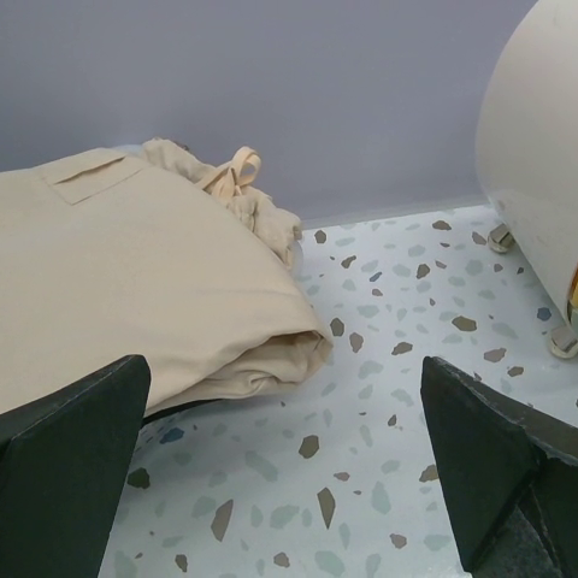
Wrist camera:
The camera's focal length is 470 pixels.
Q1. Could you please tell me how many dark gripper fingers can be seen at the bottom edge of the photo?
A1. There are two dark gripper fingers at the bottom edge.

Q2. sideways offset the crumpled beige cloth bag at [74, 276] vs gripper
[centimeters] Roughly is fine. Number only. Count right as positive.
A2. -14

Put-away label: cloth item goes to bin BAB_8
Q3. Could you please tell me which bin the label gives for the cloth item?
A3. Bin BAB_8

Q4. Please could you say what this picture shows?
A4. It shows a gripper's view of a folded beige cloth item and a rounded off-white object on a speckled surface against a plain wall.

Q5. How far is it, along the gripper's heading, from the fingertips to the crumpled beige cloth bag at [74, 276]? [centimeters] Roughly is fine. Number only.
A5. 12

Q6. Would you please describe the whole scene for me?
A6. A beige cloth item with a tied strip of fabric lies on the left, on a pale surface speckled with brown, grey and greenish chips. A rounded, off-white object with small feet stands on the right, and a plain grey-blue wall is behind them. Two dark gripper fingers reach in from the bottom corners.

